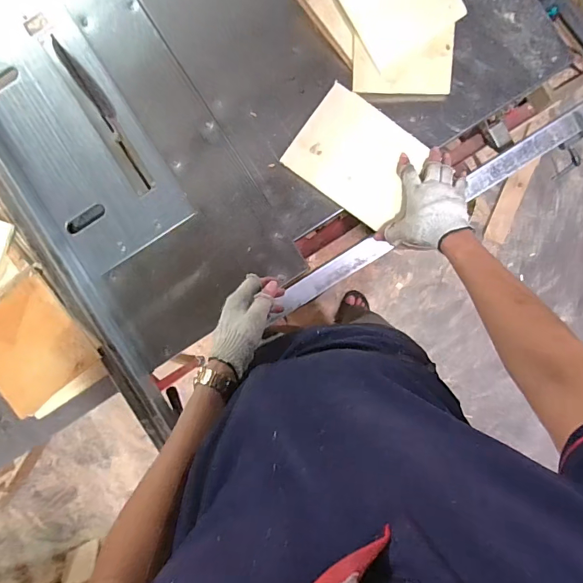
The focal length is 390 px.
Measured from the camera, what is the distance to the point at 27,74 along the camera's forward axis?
0.696 meters

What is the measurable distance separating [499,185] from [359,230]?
79.6 cm

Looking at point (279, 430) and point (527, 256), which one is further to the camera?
point (527, 256)

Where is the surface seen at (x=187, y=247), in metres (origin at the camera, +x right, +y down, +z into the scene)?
(-0.175, -0.077, 0.695)

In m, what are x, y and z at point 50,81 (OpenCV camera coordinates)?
(-0.405, -0.358, 0.695)

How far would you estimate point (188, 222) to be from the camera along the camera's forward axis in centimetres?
69.6

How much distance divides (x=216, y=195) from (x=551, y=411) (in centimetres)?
57.2

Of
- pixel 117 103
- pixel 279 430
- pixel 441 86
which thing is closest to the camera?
pixel 279 430

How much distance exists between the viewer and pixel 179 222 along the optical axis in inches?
27.48

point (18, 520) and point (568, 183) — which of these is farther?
point (18, 520)

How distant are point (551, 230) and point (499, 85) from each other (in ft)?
2.690

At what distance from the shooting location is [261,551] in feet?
0.839

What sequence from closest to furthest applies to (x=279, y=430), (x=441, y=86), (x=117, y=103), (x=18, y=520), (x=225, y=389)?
1. (x=279, y=430)
2. (x=225, y=389)
3. (x=441, y=86)
4. (x=117, y=103)
5. (x=18, y=520)

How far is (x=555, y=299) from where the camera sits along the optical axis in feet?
4.022

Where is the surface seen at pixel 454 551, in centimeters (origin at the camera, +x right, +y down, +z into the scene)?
(8.5, 13.4, 20.2)

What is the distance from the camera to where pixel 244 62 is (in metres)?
0.663

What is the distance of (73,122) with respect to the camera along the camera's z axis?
0.698 m

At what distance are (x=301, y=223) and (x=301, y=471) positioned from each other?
44.7cm

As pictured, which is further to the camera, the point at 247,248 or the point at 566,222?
the point at 566,222

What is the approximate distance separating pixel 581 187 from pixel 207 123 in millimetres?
1235

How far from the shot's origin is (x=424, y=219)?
568mm

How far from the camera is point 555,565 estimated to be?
0.613 feet

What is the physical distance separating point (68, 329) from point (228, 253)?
278 mm
